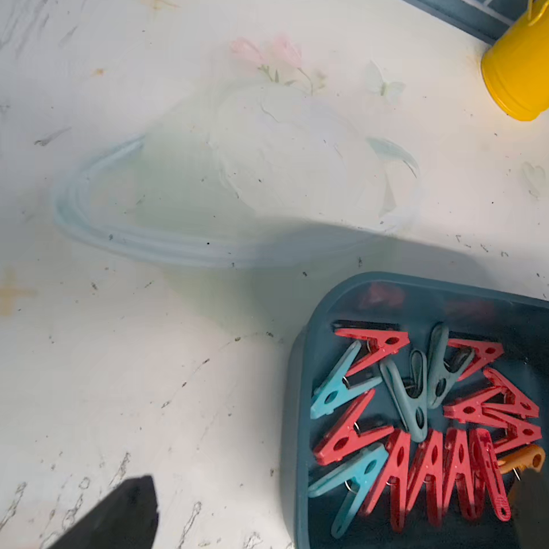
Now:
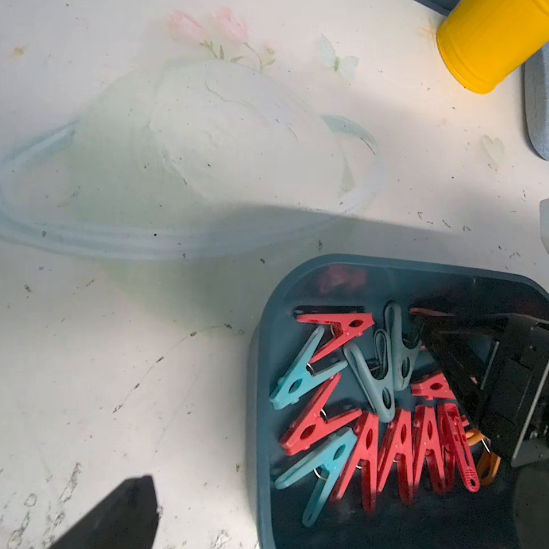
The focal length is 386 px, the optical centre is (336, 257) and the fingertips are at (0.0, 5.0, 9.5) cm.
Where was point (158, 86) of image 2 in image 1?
[217, 106]
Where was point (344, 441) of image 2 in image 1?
[375, 456]
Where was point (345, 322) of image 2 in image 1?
[381, 338]
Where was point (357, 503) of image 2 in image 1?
[386, 519]
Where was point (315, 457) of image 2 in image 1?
[347, 469]
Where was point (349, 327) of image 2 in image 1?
[384, 344]
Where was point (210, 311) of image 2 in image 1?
[254, 319]
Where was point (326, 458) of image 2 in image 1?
[357, 471]
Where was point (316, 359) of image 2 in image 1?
[352, 373]
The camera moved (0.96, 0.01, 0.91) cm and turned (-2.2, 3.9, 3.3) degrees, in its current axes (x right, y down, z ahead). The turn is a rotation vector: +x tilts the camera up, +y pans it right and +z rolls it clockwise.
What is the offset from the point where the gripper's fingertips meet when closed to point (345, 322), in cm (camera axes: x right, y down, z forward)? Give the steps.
In image 1: (381, 338)
Lens distortion: small
With the camera's turn undone = (381, 338) rotated by (2.2, -3.9, -3.3) degrees = (358, 320)
Disparity in x = 358 - 345 = 13 px
Pixels from centre = 358 - 336 = 22 px
Depth = (focal length * move right - pixels from centre * move ahead) / disparity = (386 * 0.96 - 22 * 0.91) / 13 = (370.56 - 20.02) / 13 = 350.54 / 13 = 27.0 cm
Right of the camera: about 0.6 cm
Down from the camera: about 4.2 cm
Offset = (right, down, depth) - fingertips = (0.6, 4.2, 27.0) - (0.0, 5.0, 9.5) = (0.6, -0.8, 17.5) cm
Is that point where the fingertips would close? no
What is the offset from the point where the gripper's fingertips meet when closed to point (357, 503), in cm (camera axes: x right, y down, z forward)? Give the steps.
In image 1: (386, 519)
Lens distortion: small, but non-square pixels can throw off triangulation
Depth: about 24.8 cm
Right of the camera: about 1.4 cm
Down from the camera: about 14.7 cm
Offset = (right, down, depth) - fingertips = (1.4, 14.7, 24.8) - (0.0, 5.0, 9.5) = (1.4, 9.7, 15.3) cm
Is that point where the fingertips would close? no
